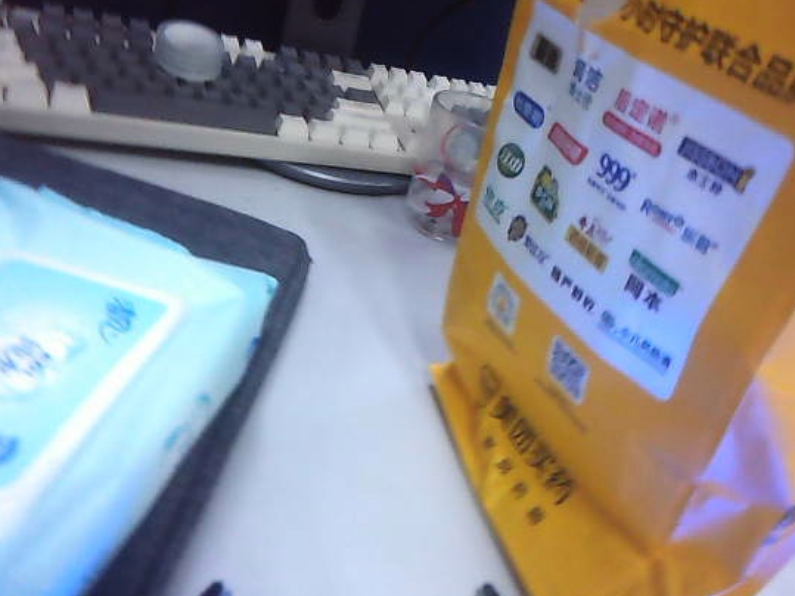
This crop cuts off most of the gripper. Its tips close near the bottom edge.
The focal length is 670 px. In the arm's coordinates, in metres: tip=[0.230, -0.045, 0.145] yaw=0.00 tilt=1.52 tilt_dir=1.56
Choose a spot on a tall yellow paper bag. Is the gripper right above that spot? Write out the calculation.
Tall yellow paper bag: at (637, 316)
Going straight down, the gripper lands: below the image
Gap right in the image ≈ 0.075 m
Gap up in the image ≈ 0.107 m
Image right, in the arm's axes = (cos(yaw), sin(yaw)) = (cos(0.00), sin(0.00)) = (1.000, 0.000)
Image up, in the arm's axes = (-sin(yaw), cos(yaw)) = (0.000, 1.000)
Move = gap right × image right + gap up × image up = 0.075 × (1.000, 0.000) + 0.107 × (0.000, 1.000) = (0.075, 0.107) m
New position = tip + move = (0.230, -0.045) + (0.075, 0.107) = (0.305, 0.062) m
Distance to move = √(0.075² + 0.107²) = 0.131 m
Lined up (within 0.02 m)? 0.131 ≥ 0.02, so no
